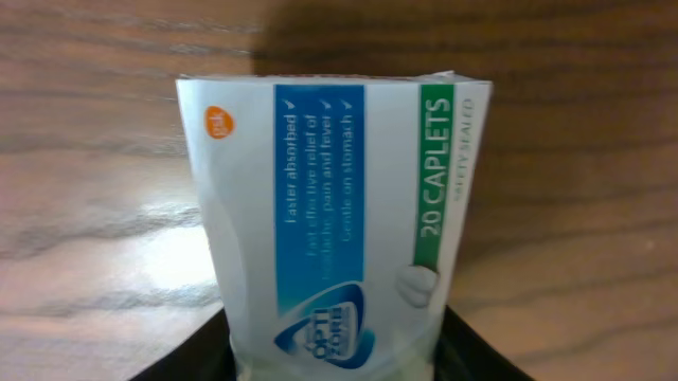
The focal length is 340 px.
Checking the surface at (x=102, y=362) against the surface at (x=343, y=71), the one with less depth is the surface at (x=343, y=71).
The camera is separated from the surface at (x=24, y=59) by 3.2 inches.
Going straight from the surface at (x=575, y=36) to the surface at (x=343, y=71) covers 2.2 inches.
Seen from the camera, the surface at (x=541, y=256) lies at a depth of 4.0 inches.
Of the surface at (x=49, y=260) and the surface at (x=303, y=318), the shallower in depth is the surface at (x=303, y=318).
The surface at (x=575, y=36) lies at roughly 3.3 inches from the camera.
